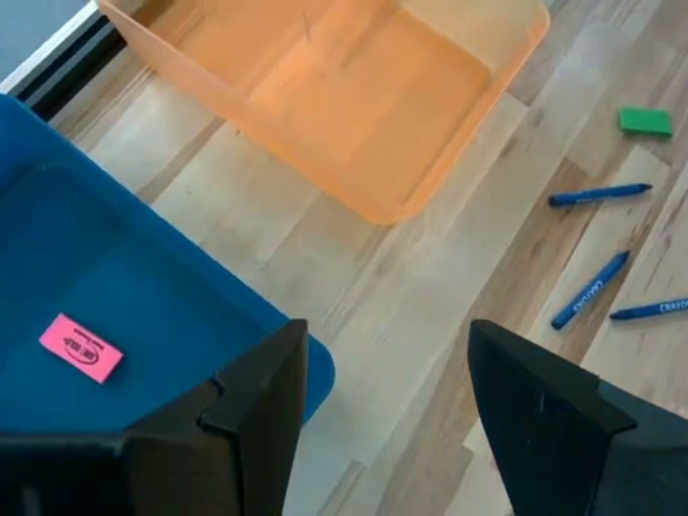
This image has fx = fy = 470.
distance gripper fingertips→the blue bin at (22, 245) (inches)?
11.8 in.
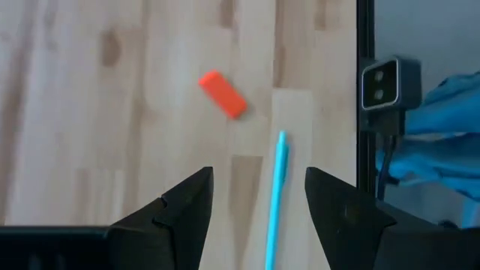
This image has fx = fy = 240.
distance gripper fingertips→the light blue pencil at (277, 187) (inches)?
5.3 in.
